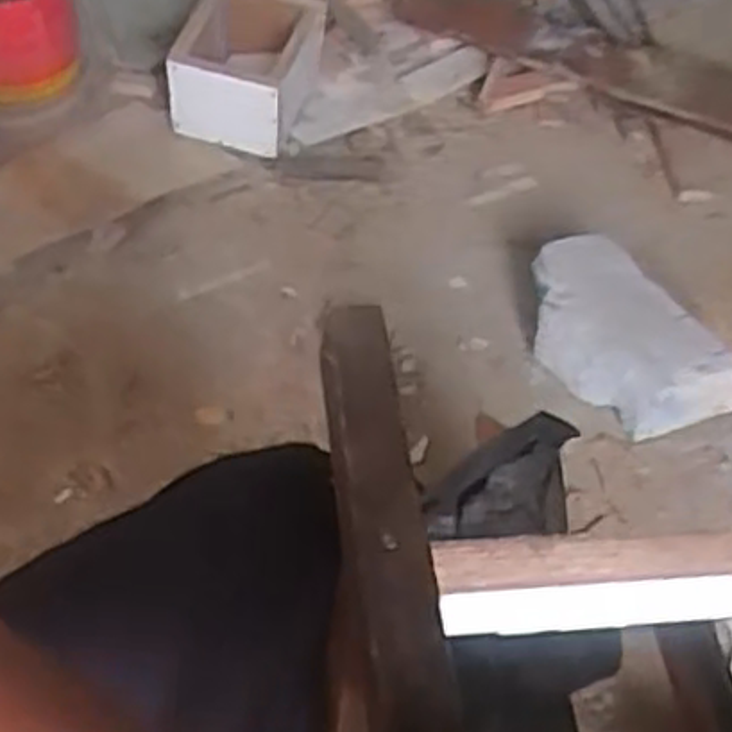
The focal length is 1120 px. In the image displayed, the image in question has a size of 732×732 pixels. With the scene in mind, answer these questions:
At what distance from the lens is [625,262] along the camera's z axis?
105.6 centimetres

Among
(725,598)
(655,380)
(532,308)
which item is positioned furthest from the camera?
(532,308)

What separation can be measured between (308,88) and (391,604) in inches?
41.43

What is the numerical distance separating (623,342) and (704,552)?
650mm

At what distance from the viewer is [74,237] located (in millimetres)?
1122

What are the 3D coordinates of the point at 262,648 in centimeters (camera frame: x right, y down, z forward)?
(-4.2, 11.4, 46.2)

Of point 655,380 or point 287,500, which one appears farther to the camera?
point 655,380

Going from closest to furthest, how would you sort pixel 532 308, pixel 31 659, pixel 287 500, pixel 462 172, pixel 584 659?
pixel 31 659 → pixel 287 500 → pixel 584 659 → pixel 532 308 → pixel 462 172

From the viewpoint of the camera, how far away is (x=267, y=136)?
122.3cm

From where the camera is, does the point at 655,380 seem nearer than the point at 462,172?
Yes

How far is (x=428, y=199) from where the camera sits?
1.214 metres

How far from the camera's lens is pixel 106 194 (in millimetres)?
1163

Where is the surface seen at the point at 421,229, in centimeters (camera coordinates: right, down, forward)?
(5.9, -14.4, 117.1)

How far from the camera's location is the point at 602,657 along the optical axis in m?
0.704

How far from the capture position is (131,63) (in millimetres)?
1300

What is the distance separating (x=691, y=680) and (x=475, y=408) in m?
0.316

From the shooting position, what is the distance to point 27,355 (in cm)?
102.7

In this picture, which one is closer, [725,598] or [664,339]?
[725,598]

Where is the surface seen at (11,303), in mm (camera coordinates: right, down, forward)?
(-330, -60, 1060)

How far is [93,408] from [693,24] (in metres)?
0.977

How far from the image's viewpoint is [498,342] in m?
1.062

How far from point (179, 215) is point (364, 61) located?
375 mm

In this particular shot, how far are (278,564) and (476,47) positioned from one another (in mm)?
1018
